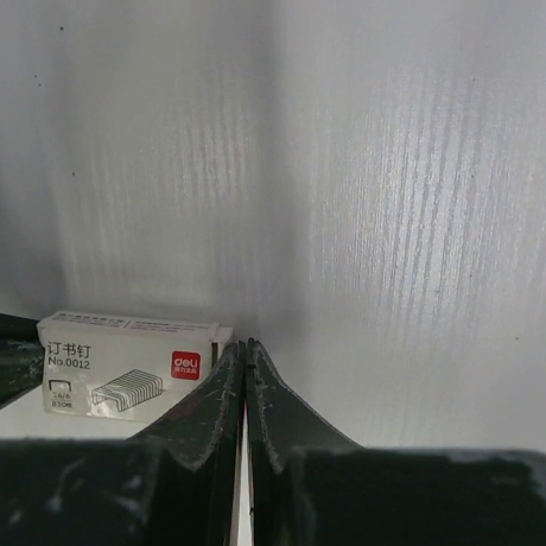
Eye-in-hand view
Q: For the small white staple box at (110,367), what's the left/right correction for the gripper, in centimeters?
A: Left: 4.0cm.
